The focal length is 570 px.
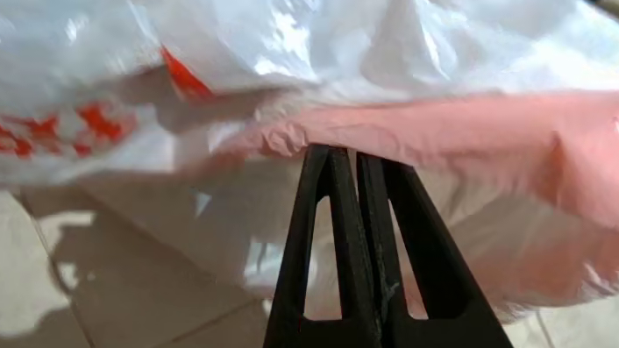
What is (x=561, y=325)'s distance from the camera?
0.466 m

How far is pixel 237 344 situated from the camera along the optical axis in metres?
0.412

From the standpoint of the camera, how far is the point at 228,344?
1.346 feet

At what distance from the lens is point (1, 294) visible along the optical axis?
38.1 centimetres

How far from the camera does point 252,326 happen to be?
0.415m

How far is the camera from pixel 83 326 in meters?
0.391

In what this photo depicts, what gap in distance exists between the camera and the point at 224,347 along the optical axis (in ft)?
1.344

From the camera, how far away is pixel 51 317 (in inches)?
15.23

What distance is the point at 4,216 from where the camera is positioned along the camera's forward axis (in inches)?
15.07
